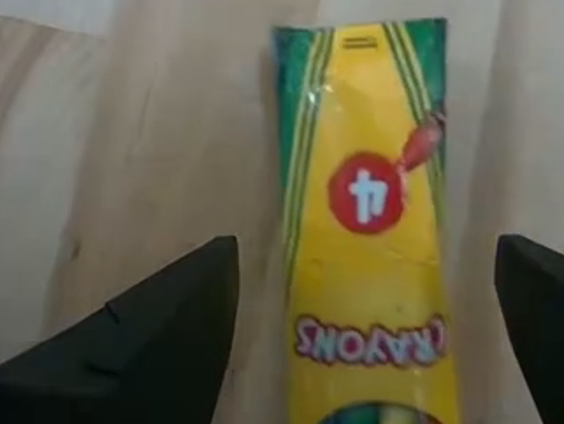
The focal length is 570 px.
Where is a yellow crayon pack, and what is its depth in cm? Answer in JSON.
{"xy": [361, 73], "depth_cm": 10.7}
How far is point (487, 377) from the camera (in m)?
0.133
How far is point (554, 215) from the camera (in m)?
0.138
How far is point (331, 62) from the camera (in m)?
0.108
